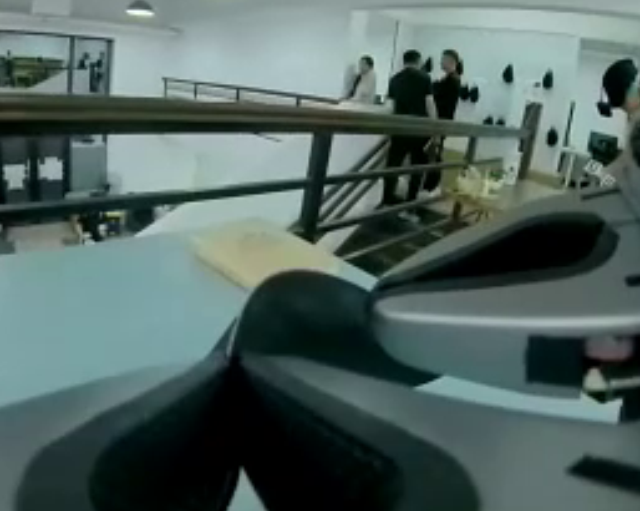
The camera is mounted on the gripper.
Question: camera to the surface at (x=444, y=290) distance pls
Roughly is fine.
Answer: around 13 centimetres

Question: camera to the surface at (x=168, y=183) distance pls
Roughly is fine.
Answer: around 601 centimetres

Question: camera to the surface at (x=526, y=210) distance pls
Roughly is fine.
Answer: around 16 centimetres

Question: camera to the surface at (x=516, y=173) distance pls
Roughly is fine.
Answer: around 200 centimetres

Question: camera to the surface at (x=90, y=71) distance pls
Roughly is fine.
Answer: around 522 centimetres

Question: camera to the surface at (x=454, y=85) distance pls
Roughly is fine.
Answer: around 411 centimetres

